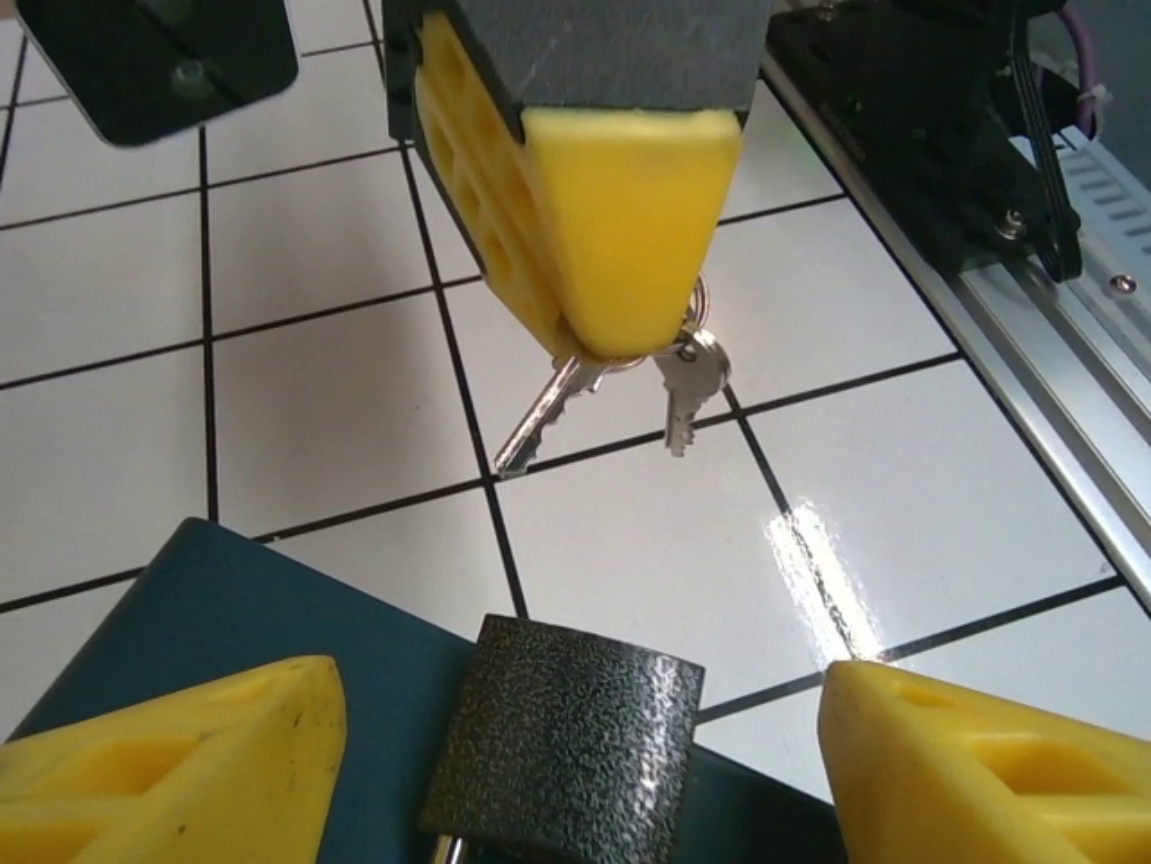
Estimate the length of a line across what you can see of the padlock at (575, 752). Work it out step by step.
Actual size ≈ 3.1 cm
Endpoints: (452, 720), (684, 780)
Apparent size = √((684 - 452)² + (780 - 720)²) = 240 px
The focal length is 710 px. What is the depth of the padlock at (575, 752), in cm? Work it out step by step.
Distance from the camera = focal length · actual size / apparent size = 710 · 3.1 / 240 = 9.2 cm
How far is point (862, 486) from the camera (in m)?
0.261
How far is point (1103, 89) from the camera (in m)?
0.367
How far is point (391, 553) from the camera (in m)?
0.250
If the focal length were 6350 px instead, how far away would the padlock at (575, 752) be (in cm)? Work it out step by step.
Distance from the camera = focal length · actual size / apparent size = 6350 · 3.1 / 240 = 82.0 cm
